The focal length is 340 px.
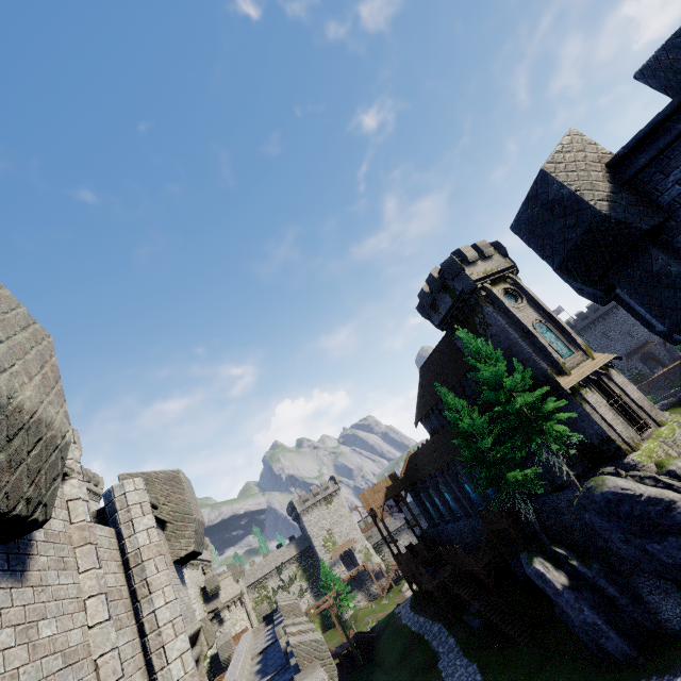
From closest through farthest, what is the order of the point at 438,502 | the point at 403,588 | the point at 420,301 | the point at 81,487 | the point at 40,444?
the point at 40,444, the point at 81,487, the point at 420,301, the point at 438,502, the point at 403,588

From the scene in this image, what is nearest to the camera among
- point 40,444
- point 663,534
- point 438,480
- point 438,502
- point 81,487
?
point 40,444

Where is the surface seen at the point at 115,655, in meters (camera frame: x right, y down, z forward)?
(-2.13, 2.98, 3.22)

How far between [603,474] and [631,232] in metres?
23.5

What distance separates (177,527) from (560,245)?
31.0 ft

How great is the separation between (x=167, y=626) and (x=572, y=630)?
29260 millimetres

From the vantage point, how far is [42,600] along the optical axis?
8.77 feet

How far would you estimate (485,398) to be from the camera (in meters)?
23.7

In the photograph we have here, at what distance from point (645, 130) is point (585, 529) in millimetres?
25636

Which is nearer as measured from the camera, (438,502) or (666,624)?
(666,624)

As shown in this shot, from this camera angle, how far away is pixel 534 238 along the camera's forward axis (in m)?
6.30

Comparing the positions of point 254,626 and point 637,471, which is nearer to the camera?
point 637,471

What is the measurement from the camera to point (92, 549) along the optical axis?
11.7 feet

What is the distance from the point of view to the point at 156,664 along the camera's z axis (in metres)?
5.05

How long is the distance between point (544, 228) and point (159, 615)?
9043mm

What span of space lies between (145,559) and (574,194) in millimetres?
9108

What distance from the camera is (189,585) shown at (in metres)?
36.5

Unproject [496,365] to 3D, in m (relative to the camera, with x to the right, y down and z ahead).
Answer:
(10.96, 1.76, 23.94)

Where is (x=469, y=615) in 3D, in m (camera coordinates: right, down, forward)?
(12.00, 25.53, 31.61)

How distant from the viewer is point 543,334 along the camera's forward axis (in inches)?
1132

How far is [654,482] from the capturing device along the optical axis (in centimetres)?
2073

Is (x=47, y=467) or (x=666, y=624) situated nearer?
(x=47, y=467)

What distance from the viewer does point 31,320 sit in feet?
10.1
